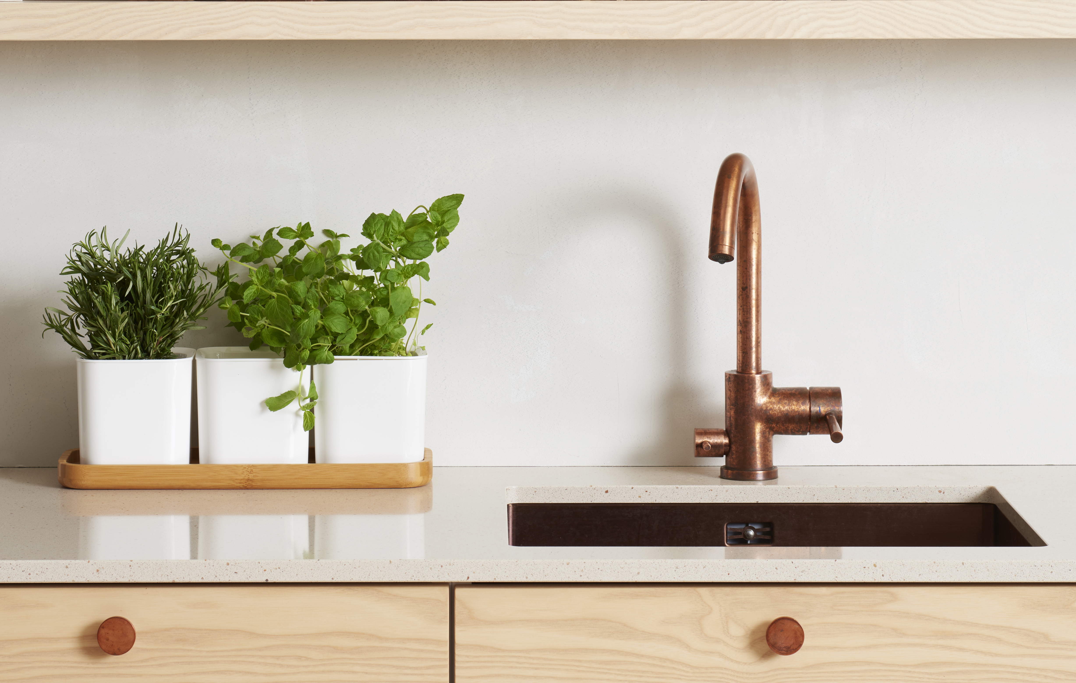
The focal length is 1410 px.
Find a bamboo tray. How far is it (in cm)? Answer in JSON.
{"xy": [241, 474], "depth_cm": 146.4}
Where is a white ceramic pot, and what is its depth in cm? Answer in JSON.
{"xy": [135, 411], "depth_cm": 145.9}
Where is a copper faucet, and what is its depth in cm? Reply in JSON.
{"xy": [750, 380], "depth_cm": 152.2}
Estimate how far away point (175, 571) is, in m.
1.225
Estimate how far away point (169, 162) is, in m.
1.604
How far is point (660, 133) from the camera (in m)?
1.603
